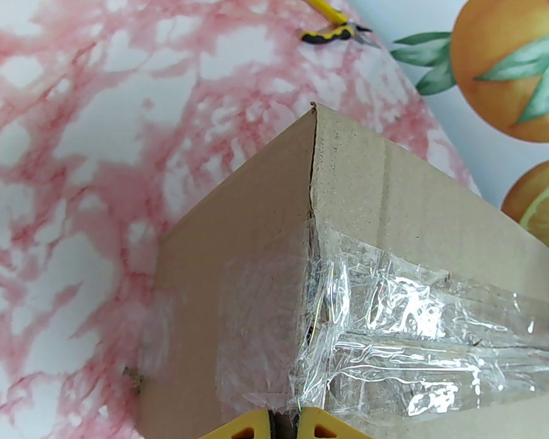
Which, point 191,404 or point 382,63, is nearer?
point 191,404

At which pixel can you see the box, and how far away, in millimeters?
(244, 294), 112 millimeters

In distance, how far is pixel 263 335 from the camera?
0.097 metres

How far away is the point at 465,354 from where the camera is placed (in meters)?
0.133

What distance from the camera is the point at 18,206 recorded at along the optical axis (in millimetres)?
189

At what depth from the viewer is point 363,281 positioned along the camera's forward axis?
107mm

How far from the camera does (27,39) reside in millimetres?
209

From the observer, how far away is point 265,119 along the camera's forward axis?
325 millimetres

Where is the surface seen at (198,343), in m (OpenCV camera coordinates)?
(-0.027, 0.044, 0.131)

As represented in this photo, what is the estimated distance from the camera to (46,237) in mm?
196

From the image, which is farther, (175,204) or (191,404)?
(175,204)

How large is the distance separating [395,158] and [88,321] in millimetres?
184

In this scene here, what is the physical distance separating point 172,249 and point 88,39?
0.182m

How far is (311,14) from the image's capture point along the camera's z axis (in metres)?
0.423

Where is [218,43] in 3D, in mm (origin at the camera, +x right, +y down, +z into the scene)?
(-50, -157, 317)

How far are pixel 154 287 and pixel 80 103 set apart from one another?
133mm

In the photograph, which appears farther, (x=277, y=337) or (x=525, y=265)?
(x=525, y=265)

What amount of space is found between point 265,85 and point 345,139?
246 millimetres
